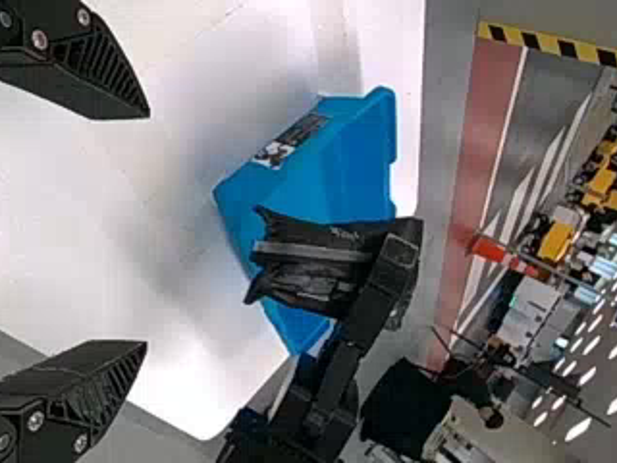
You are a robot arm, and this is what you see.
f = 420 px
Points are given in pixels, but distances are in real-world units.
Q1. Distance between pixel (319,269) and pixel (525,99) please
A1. 414.6 cm.

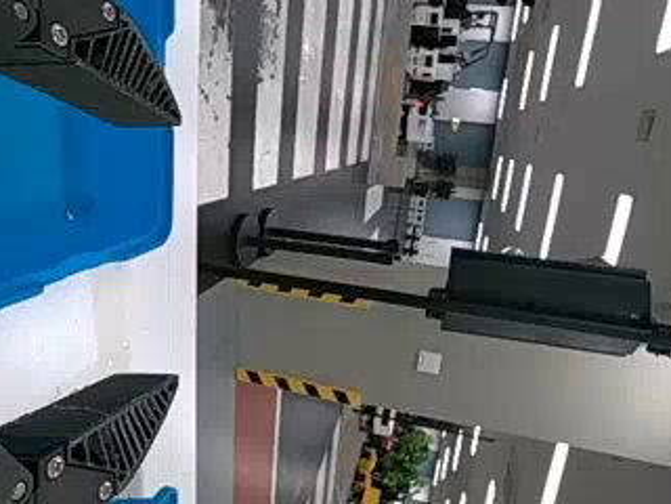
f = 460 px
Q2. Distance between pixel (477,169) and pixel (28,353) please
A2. 1180.9 cm.

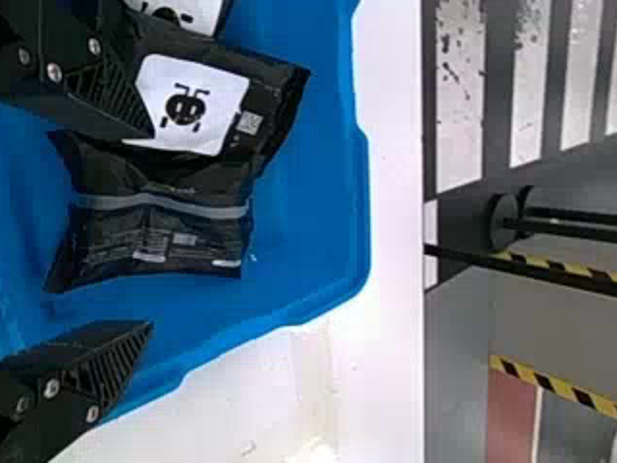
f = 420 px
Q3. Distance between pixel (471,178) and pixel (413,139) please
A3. 176.8 cm.

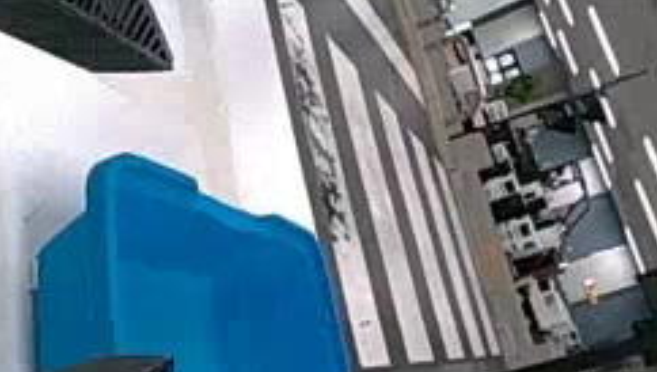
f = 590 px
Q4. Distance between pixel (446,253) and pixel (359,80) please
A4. 178.6 cm.

